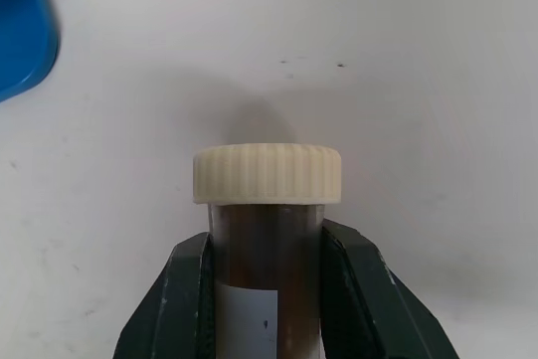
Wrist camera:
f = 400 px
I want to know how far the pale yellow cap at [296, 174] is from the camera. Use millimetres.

Approx. 79 mm

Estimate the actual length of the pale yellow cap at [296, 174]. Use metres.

Approx. 0.031 m

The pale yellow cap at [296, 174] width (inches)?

Approx. 0.5 in

